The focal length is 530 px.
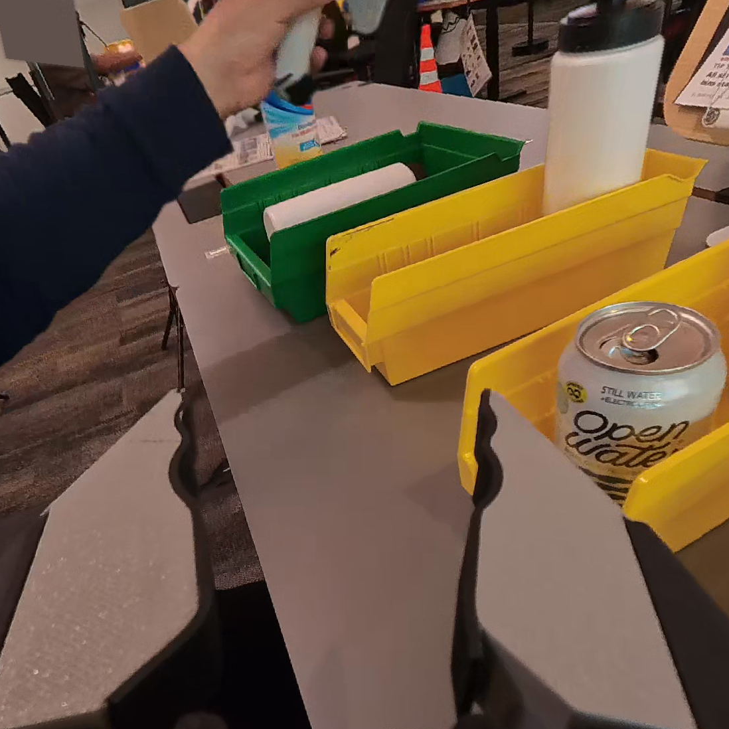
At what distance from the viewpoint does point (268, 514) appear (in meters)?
0.354

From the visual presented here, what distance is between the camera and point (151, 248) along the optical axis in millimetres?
3488

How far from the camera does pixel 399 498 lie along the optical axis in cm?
34.7

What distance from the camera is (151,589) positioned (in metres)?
0.070

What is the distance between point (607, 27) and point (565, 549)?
0.428m

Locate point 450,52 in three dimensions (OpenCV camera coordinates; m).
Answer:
(0.633, -2.343, 4.616)

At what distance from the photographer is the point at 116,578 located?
0.236ft

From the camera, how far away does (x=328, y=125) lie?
1.397 metres

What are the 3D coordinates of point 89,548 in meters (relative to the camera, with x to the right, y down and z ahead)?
(-0.043, 0.029, 0.077)

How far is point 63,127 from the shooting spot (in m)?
0.417

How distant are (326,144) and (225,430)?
0.953 m

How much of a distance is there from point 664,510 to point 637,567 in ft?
0.577

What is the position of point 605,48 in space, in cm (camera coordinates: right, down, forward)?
(16.1, -20.9, 41.2)

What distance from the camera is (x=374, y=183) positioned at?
69.3 centimetres

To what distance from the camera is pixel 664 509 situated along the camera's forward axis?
0.229 meters
